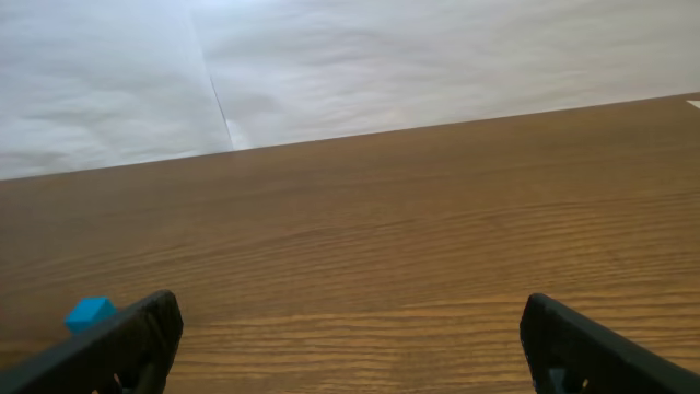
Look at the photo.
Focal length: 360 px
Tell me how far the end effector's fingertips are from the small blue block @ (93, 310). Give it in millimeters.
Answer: roughly 325 mm
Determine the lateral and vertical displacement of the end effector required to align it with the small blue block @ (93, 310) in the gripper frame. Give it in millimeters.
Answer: left: 233 mm / down: 164 mm
